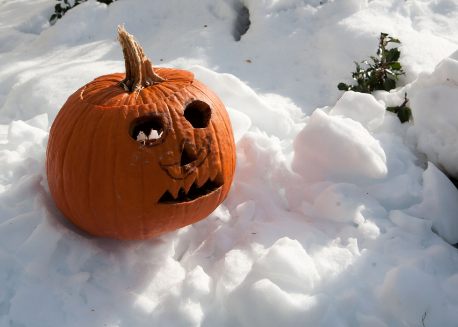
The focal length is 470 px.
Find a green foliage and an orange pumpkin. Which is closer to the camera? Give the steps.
Green foliage: at (381, 75), depth ≈ 107.8 cm
Orange pumpkin: at (141, 151), depth ≈ 66.0 cm
Depths: 66.0 < 107.8
Answer: orange pumpkin
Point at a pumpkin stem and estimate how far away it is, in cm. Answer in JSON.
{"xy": [135, 64], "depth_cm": 70.8}
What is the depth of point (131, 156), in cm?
66.0
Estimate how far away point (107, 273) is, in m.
0.70
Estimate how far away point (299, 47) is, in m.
1.27
